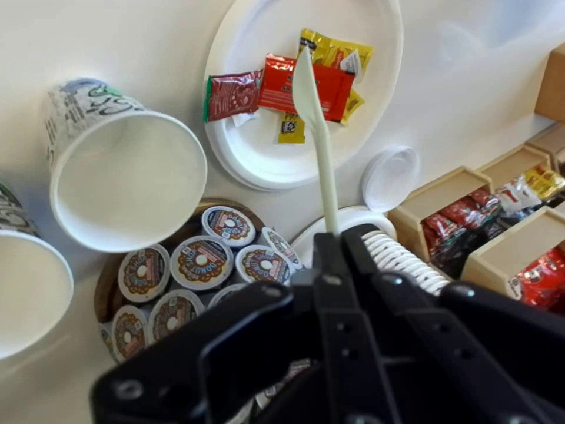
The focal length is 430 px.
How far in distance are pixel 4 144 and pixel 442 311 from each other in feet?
0.99

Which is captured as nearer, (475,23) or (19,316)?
(19,316)

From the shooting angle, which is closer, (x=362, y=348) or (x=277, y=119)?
(x=362, y=348)

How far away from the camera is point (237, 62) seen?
35.6 cm

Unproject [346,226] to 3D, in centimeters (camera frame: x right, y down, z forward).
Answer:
(7.8, 1.8, 53.3)

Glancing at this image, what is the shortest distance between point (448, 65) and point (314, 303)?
50.9 centimetres

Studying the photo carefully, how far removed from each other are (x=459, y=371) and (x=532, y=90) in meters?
0.74

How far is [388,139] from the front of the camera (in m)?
0.54

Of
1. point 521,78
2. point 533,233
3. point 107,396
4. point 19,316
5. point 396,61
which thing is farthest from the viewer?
point 521,78

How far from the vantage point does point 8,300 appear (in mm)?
265

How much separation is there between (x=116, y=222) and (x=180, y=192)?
0.145ft

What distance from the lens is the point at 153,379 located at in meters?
0.09

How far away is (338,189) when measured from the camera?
0.53 m

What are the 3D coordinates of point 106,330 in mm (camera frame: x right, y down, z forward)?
(-154, 103, 367)

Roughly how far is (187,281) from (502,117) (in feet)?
1.91

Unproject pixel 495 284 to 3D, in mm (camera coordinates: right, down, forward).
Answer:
(253, 87, 530)

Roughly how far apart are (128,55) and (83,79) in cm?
4.0

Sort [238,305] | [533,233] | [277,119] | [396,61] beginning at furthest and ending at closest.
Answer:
[533,233] > [396,61] > [277,119] > [238,305]

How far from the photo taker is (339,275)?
133 millimetres

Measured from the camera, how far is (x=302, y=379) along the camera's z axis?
9.1 cm

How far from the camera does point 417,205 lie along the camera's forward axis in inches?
24.55

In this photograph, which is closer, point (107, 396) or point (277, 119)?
point (107, 396)

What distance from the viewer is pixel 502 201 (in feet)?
2.22
